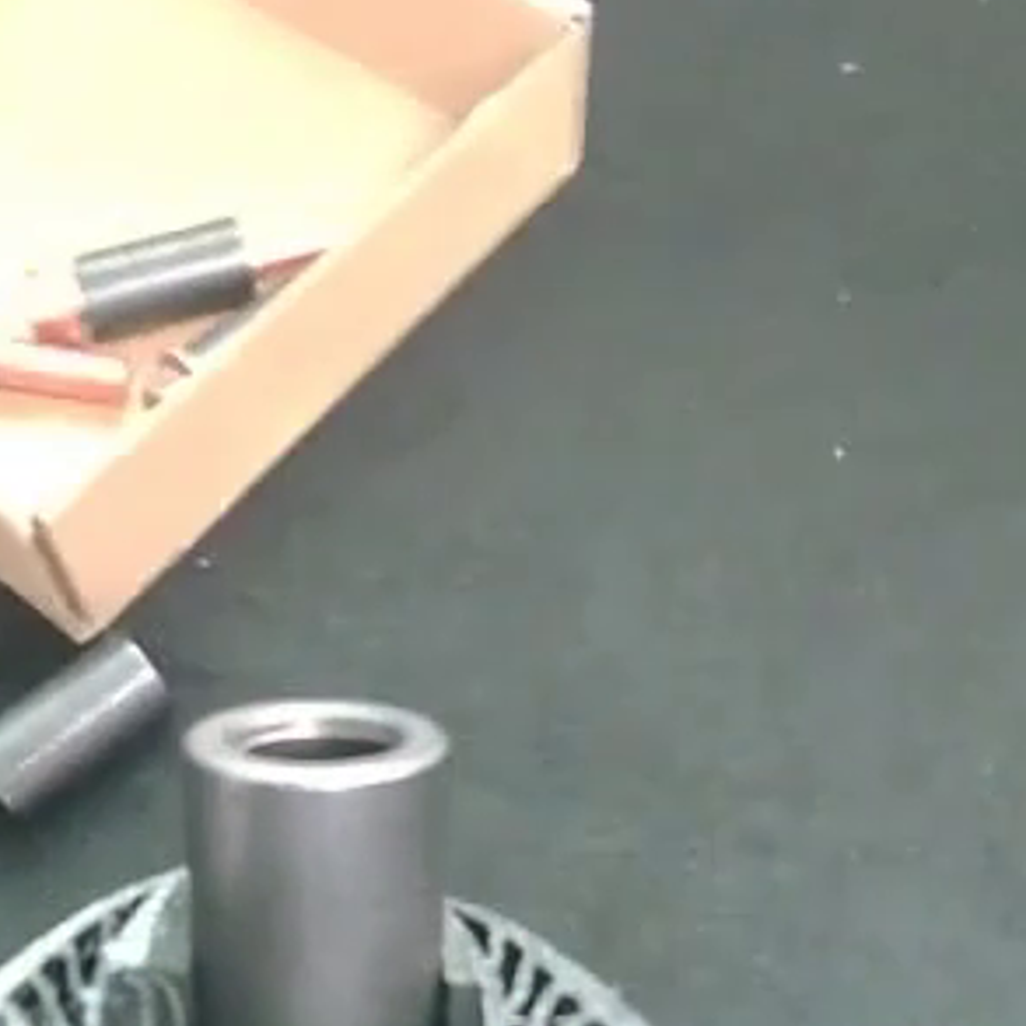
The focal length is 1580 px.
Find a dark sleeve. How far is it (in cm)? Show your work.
Location: (313, 866)
Endpoints: (194, 969), (442, 969)
Span in pixels = 442 − 194 = 248 px
Physical span ≈ 1.8 cm
Depth = focal length × physical span ÷ span in pixels = 1580 × 1.8 ÷ 248 = 11.5 cm
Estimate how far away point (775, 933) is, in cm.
26.8
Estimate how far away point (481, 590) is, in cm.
30.9
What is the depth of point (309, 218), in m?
0.348
